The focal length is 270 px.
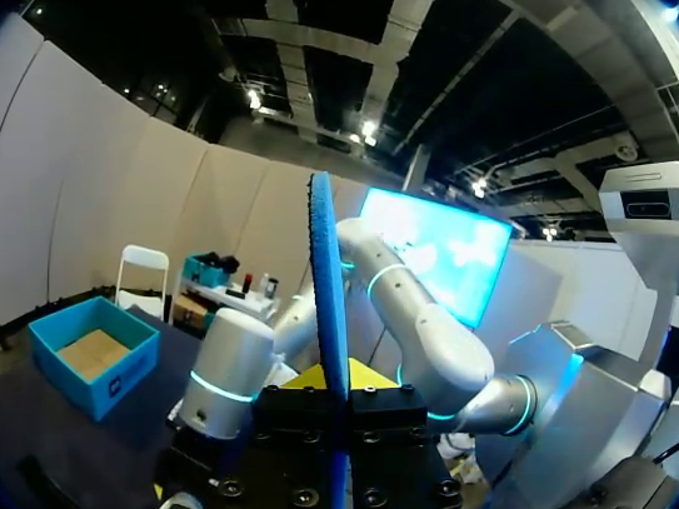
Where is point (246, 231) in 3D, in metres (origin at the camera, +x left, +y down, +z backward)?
(0.893, -0.219, -2.443)

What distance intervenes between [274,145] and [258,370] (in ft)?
24.376

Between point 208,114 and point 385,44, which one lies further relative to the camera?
point 208,114

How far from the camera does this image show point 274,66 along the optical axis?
14.254 ft

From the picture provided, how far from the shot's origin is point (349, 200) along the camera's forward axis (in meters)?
2.250

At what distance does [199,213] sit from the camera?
2504 mm

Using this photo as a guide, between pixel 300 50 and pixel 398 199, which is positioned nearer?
pixel 398 199

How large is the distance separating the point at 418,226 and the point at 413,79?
11.737 feet

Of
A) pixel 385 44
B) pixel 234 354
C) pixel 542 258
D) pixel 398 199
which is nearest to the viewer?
pixel 234 354

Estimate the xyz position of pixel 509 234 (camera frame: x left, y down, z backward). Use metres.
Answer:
(-0.989, -0.120, -1.310)

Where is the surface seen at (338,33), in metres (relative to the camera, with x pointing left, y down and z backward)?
(0.029, -3.438, -3.037)

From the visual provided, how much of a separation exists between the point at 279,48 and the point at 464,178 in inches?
205.95

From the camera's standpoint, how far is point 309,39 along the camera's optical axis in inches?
129.81

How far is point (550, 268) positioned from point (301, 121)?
6263mm

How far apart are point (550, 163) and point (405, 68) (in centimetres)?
340.4

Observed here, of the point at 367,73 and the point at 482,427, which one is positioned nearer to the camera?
the point at 482,427

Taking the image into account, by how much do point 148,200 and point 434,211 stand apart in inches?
101.13

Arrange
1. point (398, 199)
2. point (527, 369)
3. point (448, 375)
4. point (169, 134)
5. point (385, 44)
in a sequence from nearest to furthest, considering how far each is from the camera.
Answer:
point (448, 375)
point (527, 369)
point (398, 199)
point (169, 134)
point (385, 44)

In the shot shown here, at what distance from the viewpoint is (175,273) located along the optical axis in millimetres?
2516

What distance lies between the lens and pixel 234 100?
5.839 metres

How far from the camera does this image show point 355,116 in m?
5.441

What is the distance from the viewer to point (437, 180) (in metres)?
6.537

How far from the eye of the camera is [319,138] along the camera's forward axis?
674.7 cm
